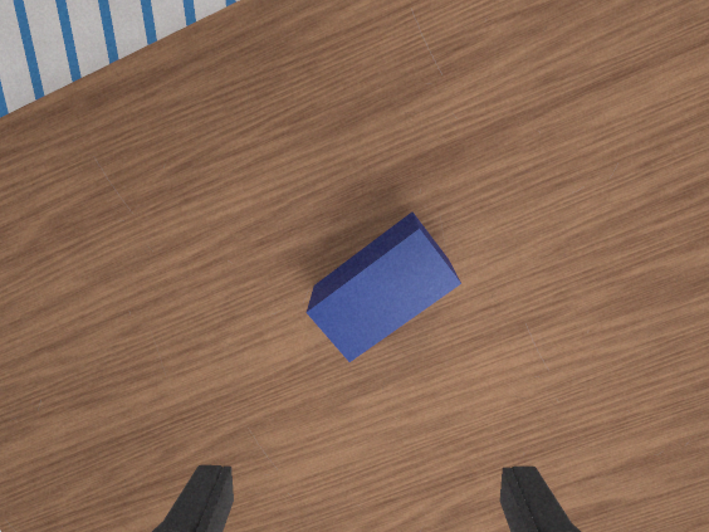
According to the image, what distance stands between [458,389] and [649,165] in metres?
0.150

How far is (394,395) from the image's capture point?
299 millimetres

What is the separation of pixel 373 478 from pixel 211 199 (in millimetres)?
184

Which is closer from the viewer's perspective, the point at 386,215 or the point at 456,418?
the point at 386,215

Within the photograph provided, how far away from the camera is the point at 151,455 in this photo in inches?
12.35

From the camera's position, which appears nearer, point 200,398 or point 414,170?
point 414,170

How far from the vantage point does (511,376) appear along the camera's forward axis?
11.57 inches

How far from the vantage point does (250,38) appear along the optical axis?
24.7 cm

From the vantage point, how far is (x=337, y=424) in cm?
30.5

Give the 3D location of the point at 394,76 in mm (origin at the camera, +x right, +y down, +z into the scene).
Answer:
(18, -88, 250)

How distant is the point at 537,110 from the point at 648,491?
23.3cm

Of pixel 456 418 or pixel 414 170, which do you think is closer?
pixel 414 170

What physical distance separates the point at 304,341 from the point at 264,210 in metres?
0.073

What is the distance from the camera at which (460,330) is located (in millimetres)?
286

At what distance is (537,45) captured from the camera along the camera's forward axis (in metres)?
0.245

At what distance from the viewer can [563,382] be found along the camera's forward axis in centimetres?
29.4

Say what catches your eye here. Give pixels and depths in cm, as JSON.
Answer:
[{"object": "block", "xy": [381, 287], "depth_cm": 24.0}]

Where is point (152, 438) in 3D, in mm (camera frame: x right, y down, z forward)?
(-116, 99, 310)
